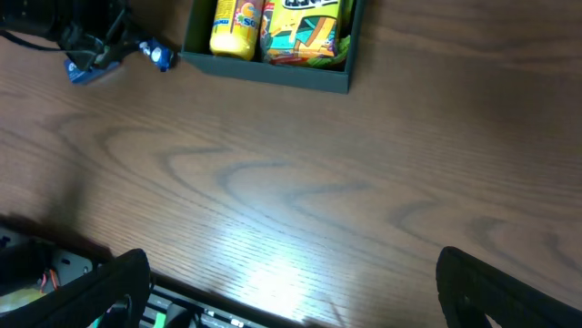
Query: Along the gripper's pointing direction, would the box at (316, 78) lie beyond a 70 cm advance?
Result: nope
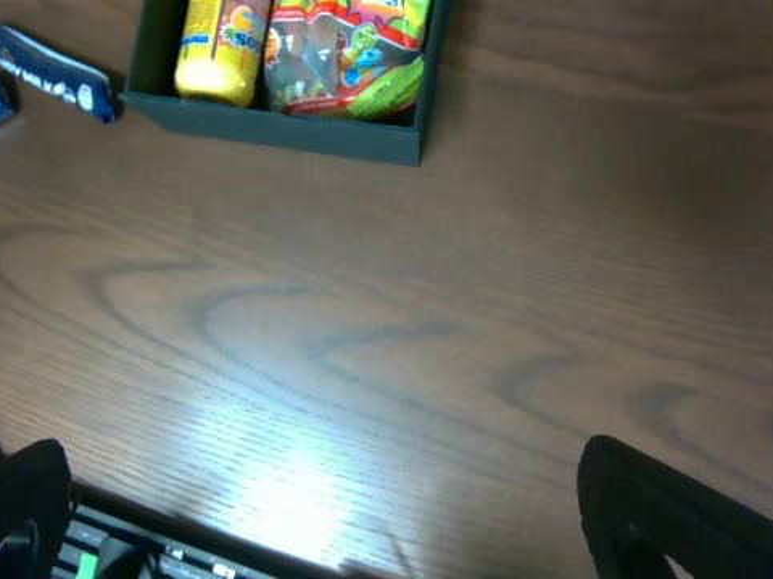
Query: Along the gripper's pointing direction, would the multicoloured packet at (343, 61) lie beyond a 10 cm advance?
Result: yep
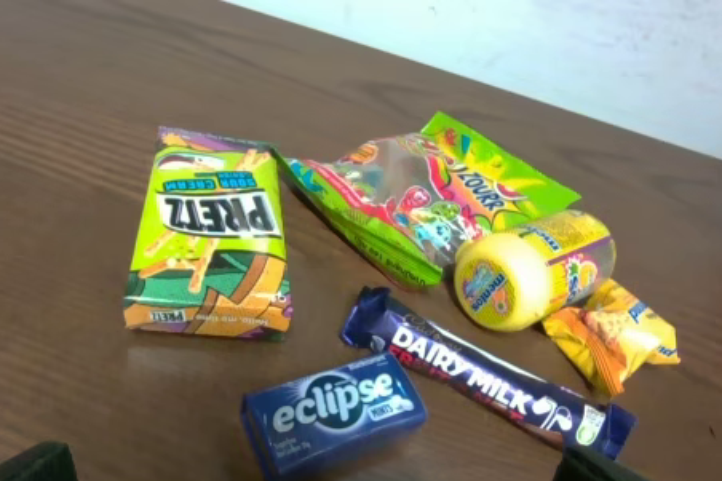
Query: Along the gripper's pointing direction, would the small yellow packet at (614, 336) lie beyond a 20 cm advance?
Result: nope
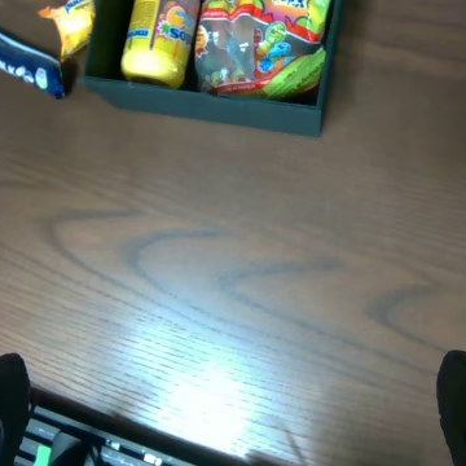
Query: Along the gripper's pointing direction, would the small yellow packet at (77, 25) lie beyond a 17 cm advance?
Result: yep
